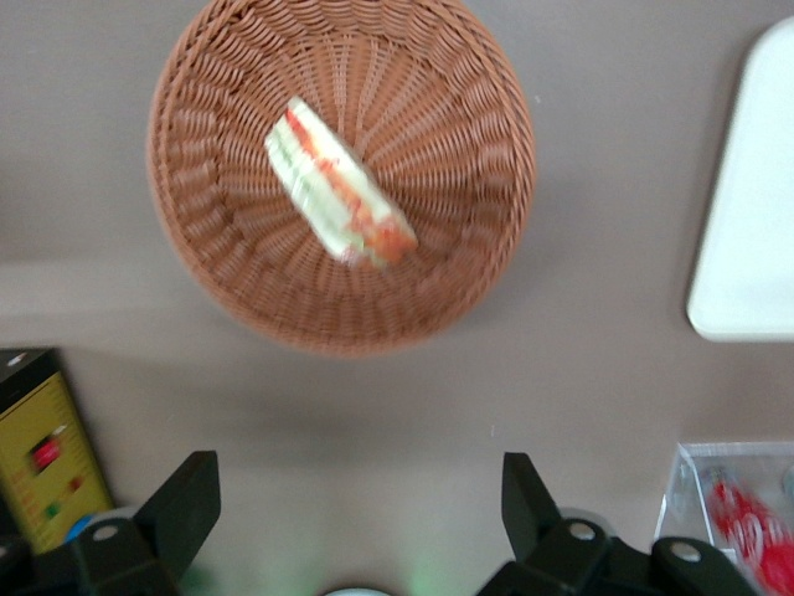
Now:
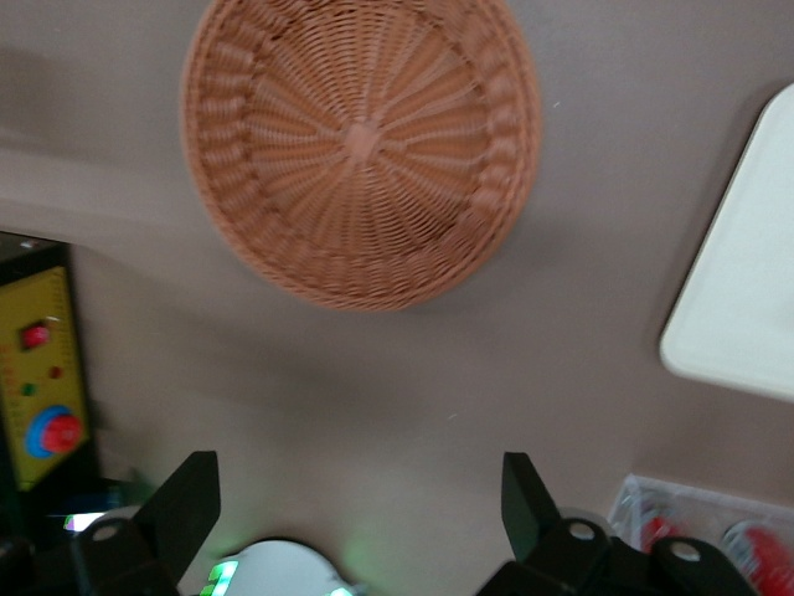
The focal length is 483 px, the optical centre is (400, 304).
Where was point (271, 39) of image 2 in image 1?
[230, 94]
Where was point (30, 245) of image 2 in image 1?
[19, 359]
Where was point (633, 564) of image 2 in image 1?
on the gripper
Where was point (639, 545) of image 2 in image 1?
[709, 515]
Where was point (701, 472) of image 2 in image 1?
[750, 426]
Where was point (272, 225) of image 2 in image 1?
[270, 282]
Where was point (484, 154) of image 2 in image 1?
[477, 163]
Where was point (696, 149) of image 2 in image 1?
[686, 114]
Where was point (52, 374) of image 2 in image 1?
[72, 486]
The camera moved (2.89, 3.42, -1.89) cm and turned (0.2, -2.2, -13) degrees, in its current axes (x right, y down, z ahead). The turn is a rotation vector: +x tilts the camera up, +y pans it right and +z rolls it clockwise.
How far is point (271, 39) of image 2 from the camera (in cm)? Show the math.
Same point in image 1: (230, 94)
Lens distortion: small
With the camera's turn undone = (230, 94) rotated by (-0.2, 2.2, 13) degrees = (301, 68)
Disparity in x = 301 − 271 = 30 px
Pixels from centre = 301 − 400 = -99 px
Depth = (focal length × move right − pixels from centre × move ahead) ÷ disparity = (483 × 2.89 − (-99) × (-1.89)) ÷ 30 = (1395.87 − 187.11) ÷ 30 = 1208.76 ÷ 30 = 40.3 cm
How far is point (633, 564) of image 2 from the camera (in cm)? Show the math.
Same point in image 1: it moves with the camera, so can't triangulate
Depth ≈ 10.0 cm
